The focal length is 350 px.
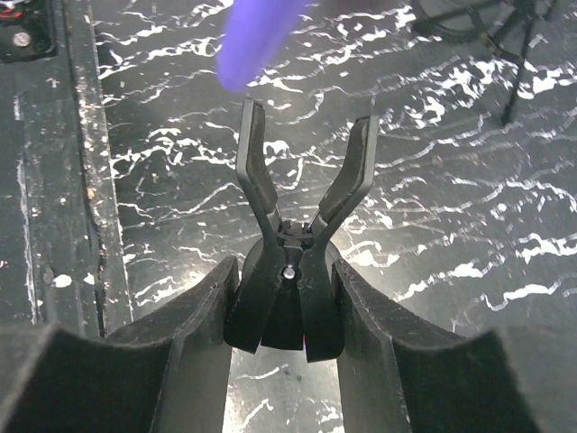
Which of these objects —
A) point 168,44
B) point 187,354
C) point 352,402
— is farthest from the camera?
point 168,44

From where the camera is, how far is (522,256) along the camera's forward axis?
1.245ft

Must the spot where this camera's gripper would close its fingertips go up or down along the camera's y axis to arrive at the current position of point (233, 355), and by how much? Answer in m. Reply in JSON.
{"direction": "down", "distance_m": 0.119}

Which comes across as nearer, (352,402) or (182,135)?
(352,402)

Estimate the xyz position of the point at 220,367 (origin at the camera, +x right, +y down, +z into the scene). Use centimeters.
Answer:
(-2.2, 4.6, 11.1)

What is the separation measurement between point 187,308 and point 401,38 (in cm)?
45.6

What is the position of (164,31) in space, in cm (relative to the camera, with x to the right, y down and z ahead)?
(-15.6, -23.6, 43.8)

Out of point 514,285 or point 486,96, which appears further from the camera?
point 486,96

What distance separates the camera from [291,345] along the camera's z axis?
11.4cm

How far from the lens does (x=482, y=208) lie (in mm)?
390

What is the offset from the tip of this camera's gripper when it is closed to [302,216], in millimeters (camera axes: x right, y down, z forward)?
(16, -24, 240)

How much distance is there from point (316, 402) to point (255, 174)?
32.4 cm

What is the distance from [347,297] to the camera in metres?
0.106

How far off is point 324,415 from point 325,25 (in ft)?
1.462

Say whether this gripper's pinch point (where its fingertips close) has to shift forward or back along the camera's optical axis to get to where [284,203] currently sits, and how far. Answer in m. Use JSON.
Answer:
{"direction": "forward", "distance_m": 0.243}

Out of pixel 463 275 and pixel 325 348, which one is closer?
pixel 325 348

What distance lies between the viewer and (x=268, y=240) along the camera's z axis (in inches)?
4.02

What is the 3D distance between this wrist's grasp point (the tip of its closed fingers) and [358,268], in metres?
0.243

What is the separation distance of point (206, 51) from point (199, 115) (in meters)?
0.085

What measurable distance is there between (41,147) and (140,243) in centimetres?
17.0

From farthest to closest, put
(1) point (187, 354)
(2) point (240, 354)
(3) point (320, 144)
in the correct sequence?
(3) point (320, 144) > (2) point (240, 354) > (1) point (187, 354)

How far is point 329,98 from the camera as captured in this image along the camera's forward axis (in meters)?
0.418

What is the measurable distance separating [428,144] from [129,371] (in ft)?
1.364

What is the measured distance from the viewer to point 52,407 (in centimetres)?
3.8

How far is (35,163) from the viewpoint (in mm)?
405

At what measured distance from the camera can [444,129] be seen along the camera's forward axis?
41.0cm

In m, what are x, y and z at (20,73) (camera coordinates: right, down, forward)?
(-0.329, -0.179, 0.428)
